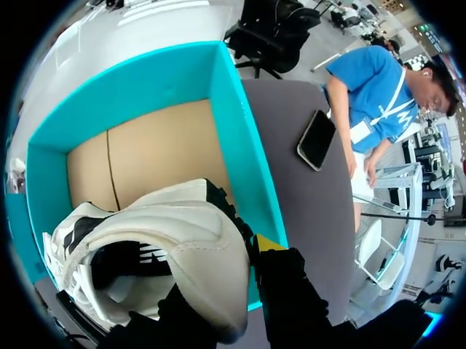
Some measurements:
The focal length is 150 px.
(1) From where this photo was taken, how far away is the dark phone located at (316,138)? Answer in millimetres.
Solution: About 308 mm.
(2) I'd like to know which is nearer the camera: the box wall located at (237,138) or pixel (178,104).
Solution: The box wall located at (237,138).
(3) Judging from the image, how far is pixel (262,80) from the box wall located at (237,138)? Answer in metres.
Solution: About 0.229 m.
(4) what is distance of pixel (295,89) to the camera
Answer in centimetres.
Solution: About 31.9 cm.
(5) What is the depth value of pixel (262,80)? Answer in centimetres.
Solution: About 29.7 cm.
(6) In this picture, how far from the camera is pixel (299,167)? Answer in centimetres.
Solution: About 30.3 cm.
